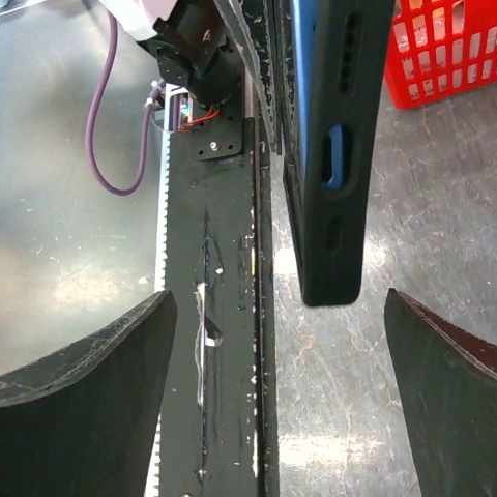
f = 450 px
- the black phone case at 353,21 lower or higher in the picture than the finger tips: higher
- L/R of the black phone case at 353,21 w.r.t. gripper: right
